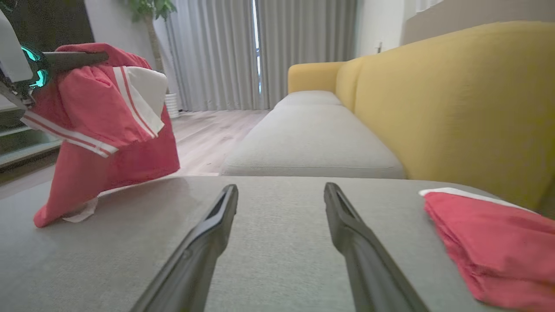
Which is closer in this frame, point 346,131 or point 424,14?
point 346,131

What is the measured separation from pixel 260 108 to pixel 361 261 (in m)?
3.87

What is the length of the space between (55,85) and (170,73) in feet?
12.83

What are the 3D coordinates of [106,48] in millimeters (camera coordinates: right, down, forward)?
(-241, -176, 290)

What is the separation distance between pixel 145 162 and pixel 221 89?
12.071 feet

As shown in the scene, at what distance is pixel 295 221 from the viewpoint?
11.94 inches

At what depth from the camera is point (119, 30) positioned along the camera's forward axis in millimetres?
2533

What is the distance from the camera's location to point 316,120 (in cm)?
100.0

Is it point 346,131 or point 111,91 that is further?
point 346,131

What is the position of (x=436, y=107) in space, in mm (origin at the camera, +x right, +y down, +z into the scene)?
(388, -163, 513)

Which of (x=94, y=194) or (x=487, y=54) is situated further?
(x=487, y=54)

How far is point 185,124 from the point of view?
2850 millimetres

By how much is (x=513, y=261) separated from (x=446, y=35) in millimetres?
638

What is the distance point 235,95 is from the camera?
370.4 cm

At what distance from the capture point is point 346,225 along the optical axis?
8.1 centimetres

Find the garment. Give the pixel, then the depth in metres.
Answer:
[104, 112], 0.245 metres

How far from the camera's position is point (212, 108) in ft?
12.63

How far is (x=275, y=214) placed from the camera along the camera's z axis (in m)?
0.32
